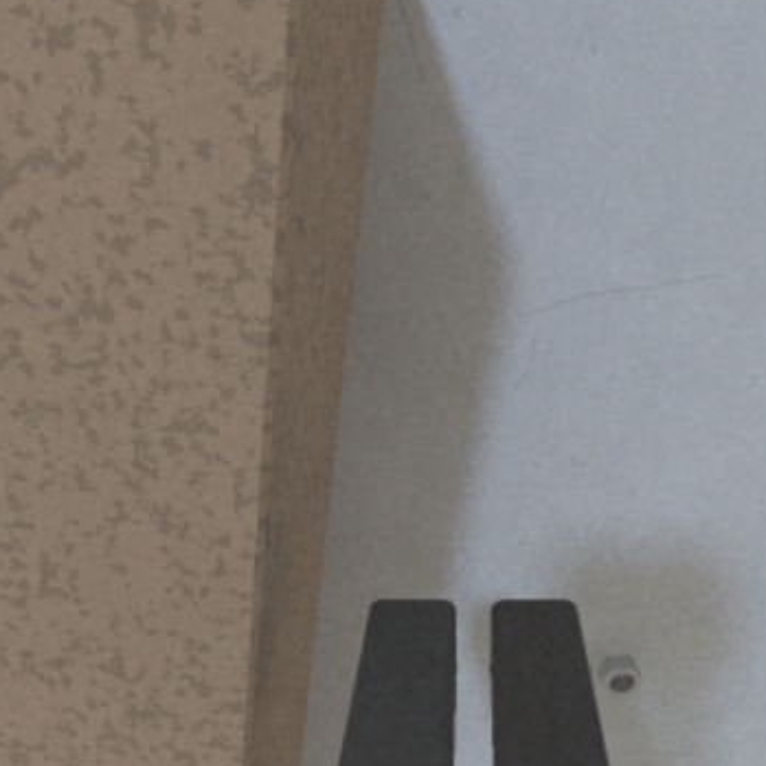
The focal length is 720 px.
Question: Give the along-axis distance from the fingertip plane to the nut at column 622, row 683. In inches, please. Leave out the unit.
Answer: 2.1

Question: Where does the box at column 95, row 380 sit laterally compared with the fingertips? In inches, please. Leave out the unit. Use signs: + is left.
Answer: +1.5

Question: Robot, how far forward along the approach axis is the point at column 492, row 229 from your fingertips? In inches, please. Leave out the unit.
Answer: 2.1

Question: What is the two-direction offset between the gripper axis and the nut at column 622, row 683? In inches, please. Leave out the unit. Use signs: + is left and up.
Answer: (-1.6, -2.5)

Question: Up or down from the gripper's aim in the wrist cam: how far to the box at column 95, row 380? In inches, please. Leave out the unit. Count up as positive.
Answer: +2.1

